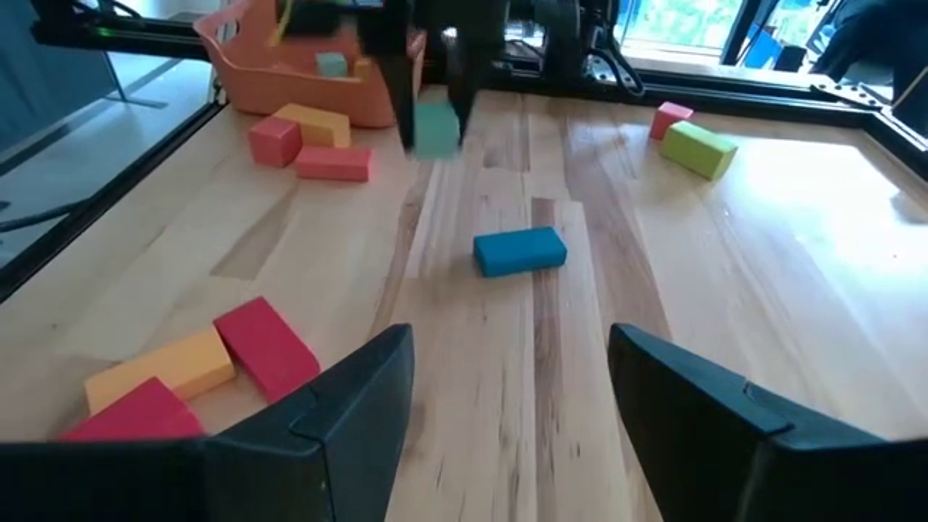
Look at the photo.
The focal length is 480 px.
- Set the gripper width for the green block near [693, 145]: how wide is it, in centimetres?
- About 3.7 cm.
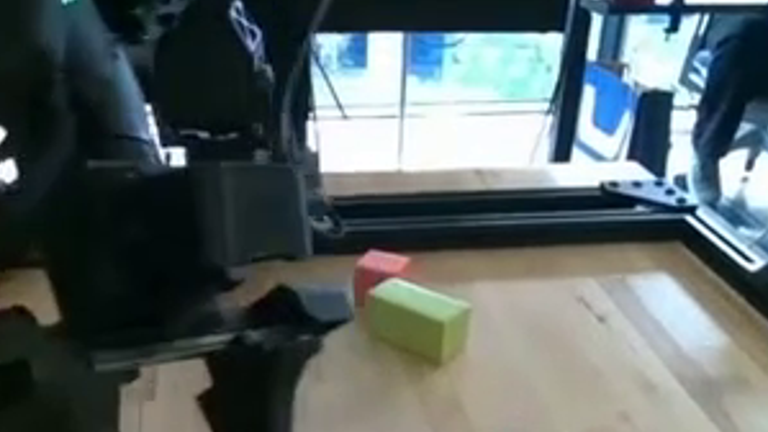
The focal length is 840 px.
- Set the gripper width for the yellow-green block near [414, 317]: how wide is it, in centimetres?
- About 4.0 cm.
